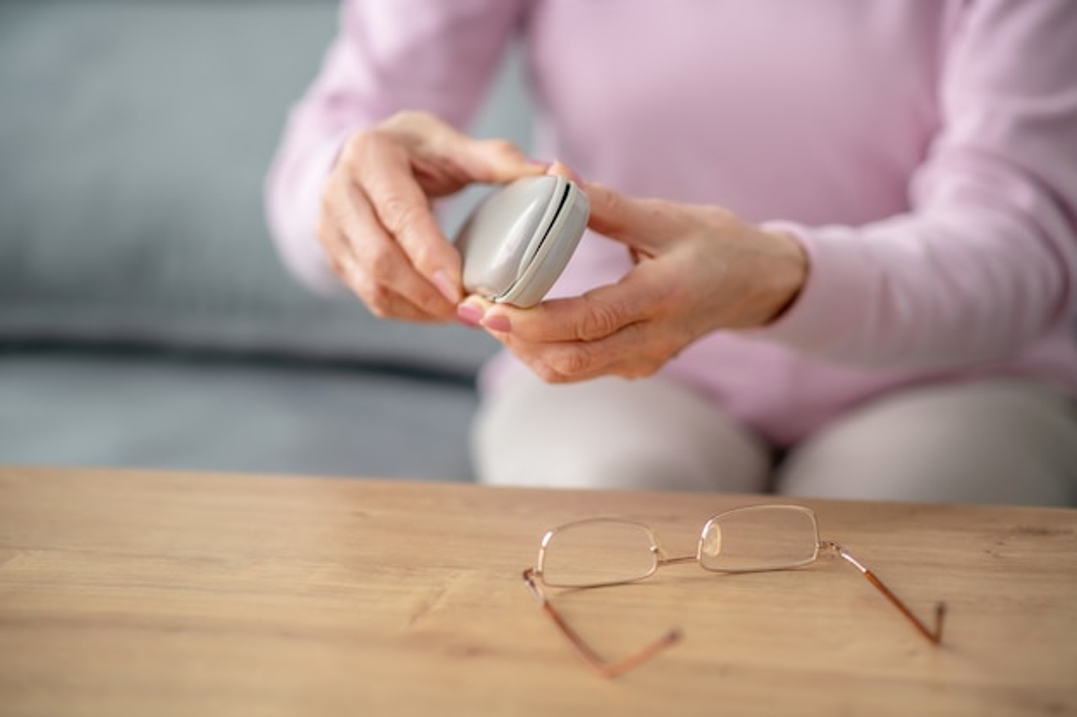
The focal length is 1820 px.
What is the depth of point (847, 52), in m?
1.11
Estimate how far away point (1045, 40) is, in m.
1.06
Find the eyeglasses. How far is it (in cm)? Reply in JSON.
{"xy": [713, 554], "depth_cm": 82.5}
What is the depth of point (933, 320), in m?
1.01
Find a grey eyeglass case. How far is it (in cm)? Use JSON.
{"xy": [522, 239], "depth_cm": 82.0}
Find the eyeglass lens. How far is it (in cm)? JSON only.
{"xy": [597, 554], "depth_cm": 83.3}
